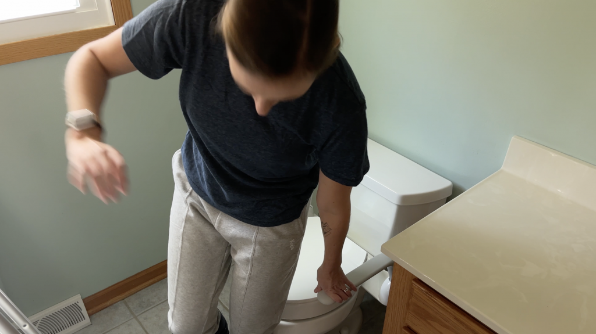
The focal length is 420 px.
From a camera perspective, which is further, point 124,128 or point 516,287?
point 124,128

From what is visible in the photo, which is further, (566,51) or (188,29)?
(566,51)

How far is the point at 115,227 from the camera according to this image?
1597 millimetres

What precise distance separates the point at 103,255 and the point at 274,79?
1.35m

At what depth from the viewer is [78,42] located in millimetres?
1278

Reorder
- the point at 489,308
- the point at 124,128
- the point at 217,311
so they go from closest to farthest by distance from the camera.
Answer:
the point at 489,308 < the point at 217,311 < the point at 124,128

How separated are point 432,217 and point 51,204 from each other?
1.21 meters

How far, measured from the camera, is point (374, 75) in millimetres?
1430

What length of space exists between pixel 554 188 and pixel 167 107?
126 centimetres

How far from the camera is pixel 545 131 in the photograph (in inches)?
42.8

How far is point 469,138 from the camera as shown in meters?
1.24

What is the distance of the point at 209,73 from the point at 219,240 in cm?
44

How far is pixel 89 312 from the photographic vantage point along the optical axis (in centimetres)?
167

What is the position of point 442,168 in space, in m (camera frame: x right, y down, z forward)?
(0.46, 0.00, 1.34)

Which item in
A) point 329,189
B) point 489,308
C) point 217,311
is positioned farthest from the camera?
point 217,311

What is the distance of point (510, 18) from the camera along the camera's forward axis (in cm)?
105

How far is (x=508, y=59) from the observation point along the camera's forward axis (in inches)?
42.6

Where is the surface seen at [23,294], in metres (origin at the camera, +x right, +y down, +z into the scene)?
(-0.95, 0.44, 1.47)

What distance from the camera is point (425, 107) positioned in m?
1.32

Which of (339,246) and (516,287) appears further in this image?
(339,246)

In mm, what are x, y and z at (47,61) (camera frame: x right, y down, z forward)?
(-738, -312, 1247)

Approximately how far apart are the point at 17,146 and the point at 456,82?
1311 mm

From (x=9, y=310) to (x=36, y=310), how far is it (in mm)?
942
